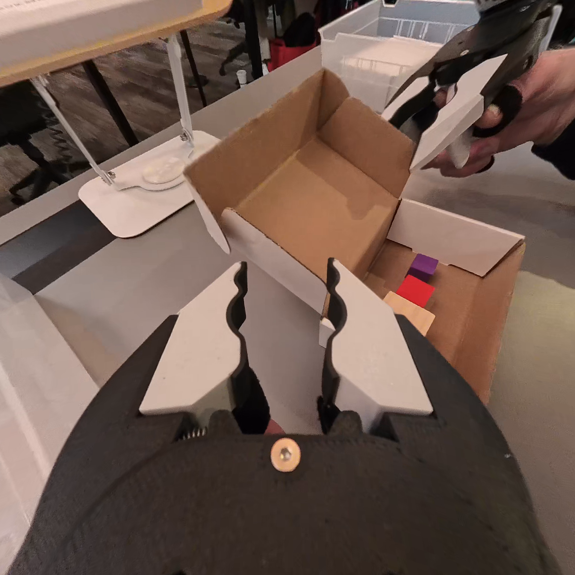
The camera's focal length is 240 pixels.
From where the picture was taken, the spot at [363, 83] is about 0.389 m away.
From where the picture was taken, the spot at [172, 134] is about 0.438 m away.
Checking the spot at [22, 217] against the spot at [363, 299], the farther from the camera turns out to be the spot at [22, 217].
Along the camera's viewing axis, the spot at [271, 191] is 0.200 m out.
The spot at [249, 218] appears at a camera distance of 0.187 m.
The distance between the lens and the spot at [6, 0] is 0.185 m.
